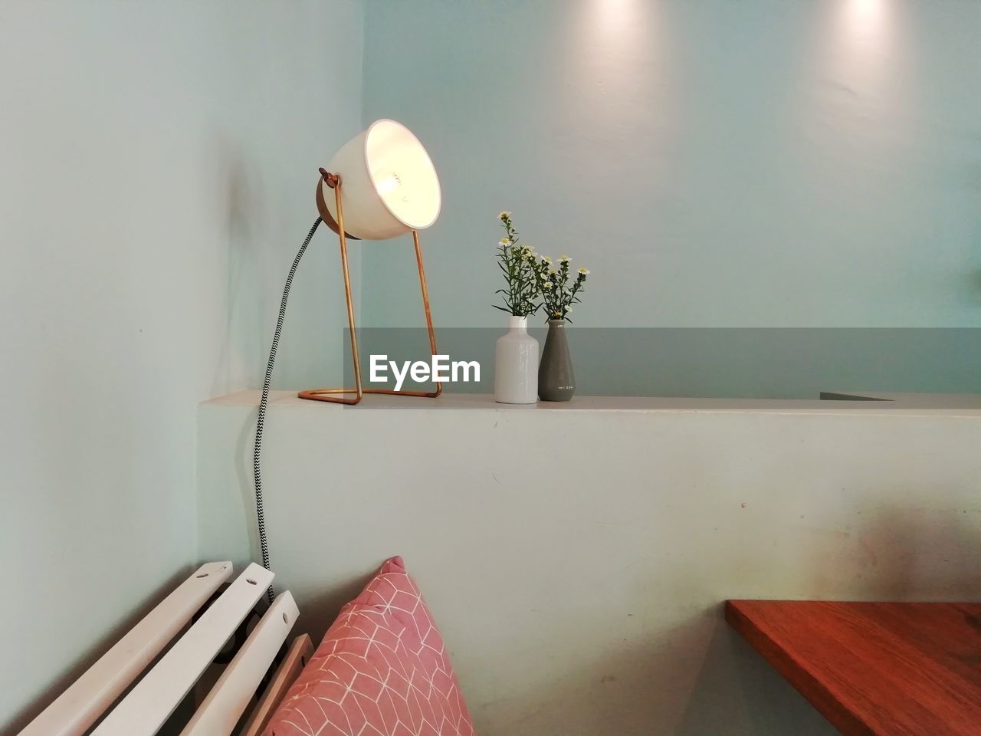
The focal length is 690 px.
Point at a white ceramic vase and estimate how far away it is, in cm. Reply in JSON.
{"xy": [516, 365], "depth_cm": 108.7}
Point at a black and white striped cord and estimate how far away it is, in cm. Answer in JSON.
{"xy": [264, 405], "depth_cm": 96.6}
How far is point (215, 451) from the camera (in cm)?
98.8
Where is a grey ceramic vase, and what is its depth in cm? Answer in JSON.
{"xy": [556, 366], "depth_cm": 113.4}
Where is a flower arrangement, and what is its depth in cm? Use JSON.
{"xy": [535, 279], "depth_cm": 117.5}
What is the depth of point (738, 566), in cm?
101.8
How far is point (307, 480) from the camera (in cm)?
99.2
